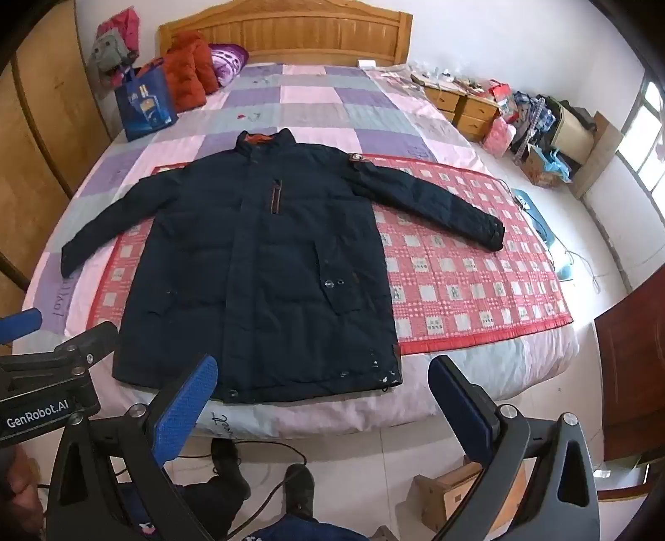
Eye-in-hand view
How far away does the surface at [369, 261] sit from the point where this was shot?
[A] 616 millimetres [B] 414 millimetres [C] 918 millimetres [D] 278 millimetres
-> A
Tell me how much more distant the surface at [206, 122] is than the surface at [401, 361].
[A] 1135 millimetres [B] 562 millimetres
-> B
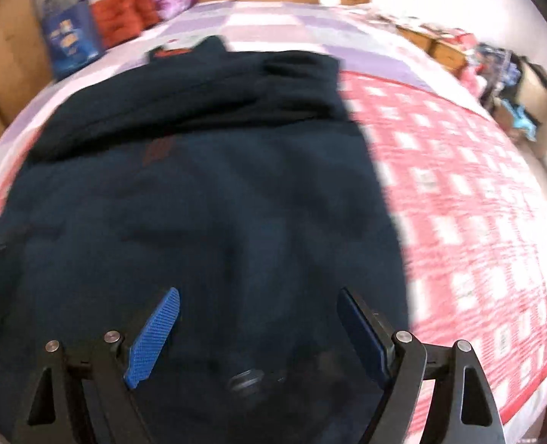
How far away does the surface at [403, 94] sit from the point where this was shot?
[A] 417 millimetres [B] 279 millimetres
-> A
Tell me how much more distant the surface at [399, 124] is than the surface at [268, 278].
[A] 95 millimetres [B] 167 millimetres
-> B
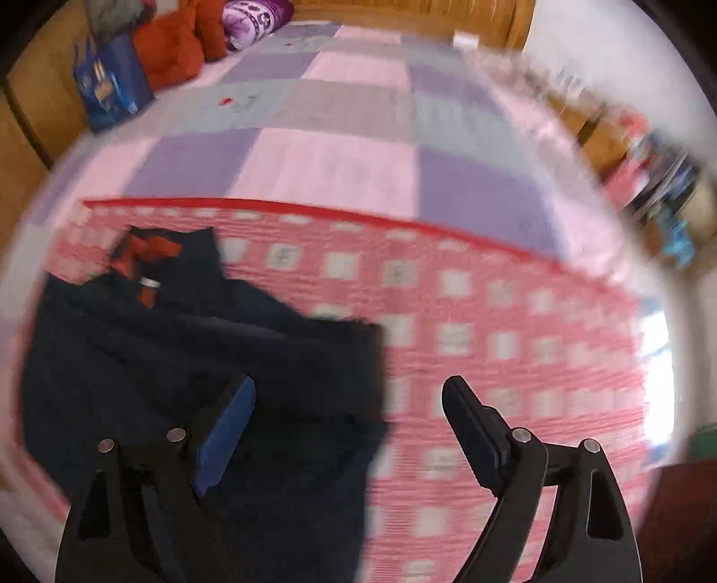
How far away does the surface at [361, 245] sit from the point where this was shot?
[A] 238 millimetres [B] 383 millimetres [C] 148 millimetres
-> B
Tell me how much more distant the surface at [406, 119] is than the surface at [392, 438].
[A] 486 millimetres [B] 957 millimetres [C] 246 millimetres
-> C
